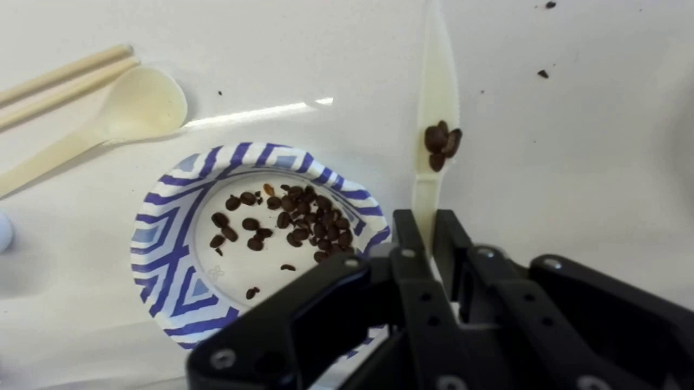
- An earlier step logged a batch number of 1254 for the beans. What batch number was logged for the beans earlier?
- Batch number 1254
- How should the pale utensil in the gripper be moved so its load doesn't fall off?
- Slowly, keeping it level
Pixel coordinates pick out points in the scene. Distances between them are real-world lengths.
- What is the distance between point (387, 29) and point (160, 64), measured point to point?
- Approximately 12.4 centimeters.
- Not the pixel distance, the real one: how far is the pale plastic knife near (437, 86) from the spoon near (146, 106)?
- Approximately 15.8 centimeters.
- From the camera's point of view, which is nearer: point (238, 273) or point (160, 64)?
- Point (160, 64).
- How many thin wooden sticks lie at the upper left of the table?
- There are two thin wooden sticks.
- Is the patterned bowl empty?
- No, the patterned bowl is not empty.
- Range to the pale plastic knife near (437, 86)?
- Approximately 15.0 centimeters.
